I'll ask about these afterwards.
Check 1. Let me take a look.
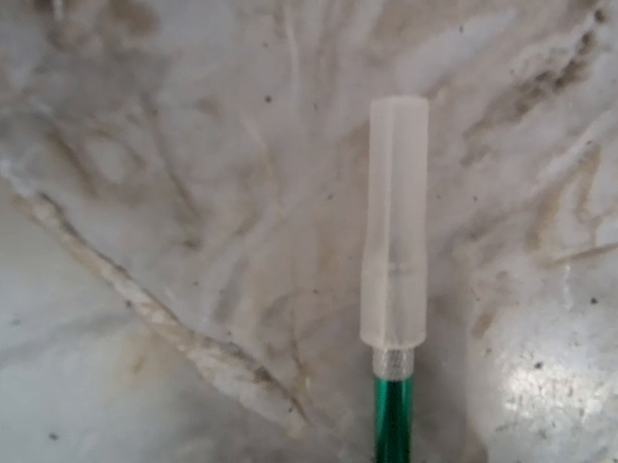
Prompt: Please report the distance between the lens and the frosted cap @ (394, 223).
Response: The range from the camera to the frosted cap @ (394, 223) is 7.2 centimeters.

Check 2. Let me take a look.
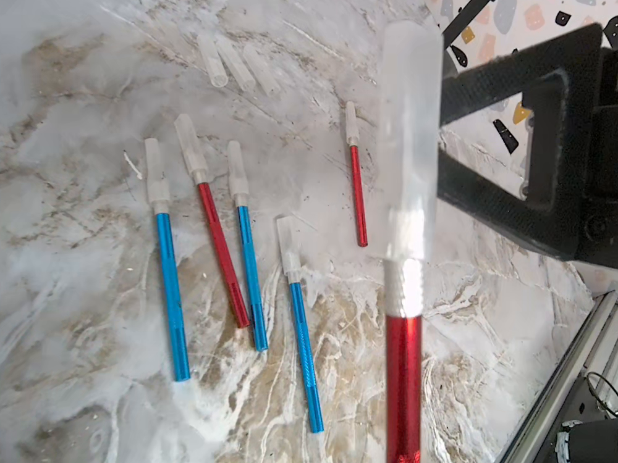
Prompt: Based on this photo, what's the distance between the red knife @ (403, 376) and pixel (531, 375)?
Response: Measured in 3D, the distance from the red knife @ (403, 376) to pixel (531, 375) is 39.4 centimeters.

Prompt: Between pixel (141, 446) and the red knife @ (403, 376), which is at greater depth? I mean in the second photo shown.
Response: Between pixel (141, 446) and the red knife @ (403, 376), the object deeper in the scene is pixel (141, 446).

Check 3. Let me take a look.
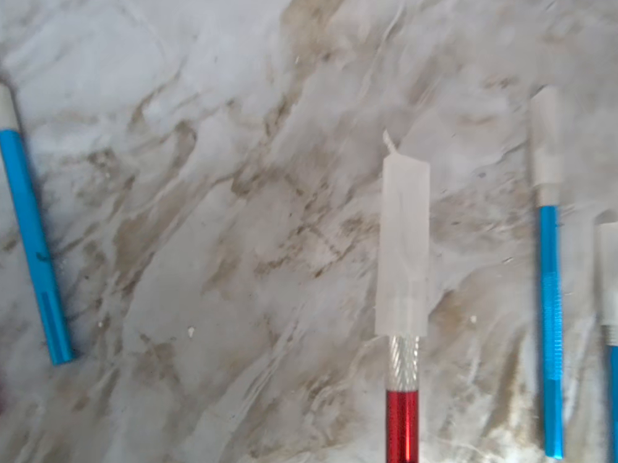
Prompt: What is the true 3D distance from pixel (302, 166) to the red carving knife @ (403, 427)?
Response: The distance separating pixel (302, 166) and the red carving knife @ (403, 427) is roughly 12.1 centimeters.

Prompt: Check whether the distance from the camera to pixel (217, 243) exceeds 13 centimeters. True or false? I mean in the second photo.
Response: True.

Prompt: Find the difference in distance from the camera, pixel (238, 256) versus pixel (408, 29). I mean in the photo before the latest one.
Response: The range offset of pixel (238, 256) beyond pixel (408, 29) is 21.7 centimeters.

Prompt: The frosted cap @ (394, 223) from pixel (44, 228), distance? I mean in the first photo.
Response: The estimated distance from pixel (44, 228) to the frosted cap @ (394, 223) is 6.3 centimeters.

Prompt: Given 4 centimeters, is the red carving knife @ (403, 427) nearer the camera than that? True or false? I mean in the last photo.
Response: False.

